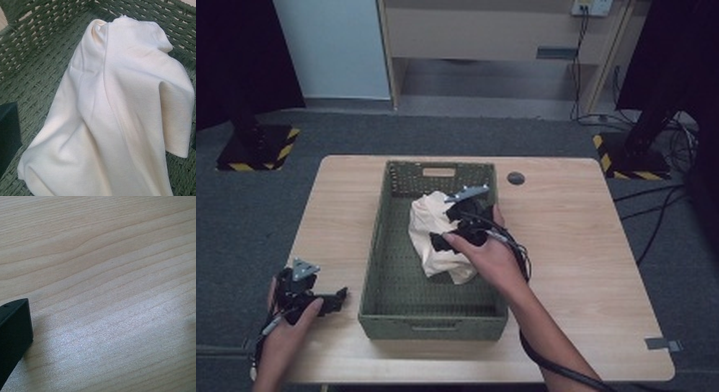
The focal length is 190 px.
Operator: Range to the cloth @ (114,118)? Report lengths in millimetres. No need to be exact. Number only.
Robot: 140
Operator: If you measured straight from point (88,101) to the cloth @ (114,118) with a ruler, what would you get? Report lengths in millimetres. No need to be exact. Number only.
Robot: 26
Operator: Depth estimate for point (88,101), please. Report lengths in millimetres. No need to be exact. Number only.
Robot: 152
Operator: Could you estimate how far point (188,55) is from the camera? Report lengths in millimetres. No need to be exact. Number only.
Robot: 259
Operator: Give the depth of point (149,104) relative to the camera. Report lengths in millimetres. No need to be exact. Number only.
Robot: 135
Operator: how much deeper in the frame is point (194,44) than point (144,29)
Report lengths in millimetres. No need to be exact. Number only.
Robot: 60
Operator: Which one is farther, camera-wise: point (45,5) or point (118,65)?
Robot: point (45,5)
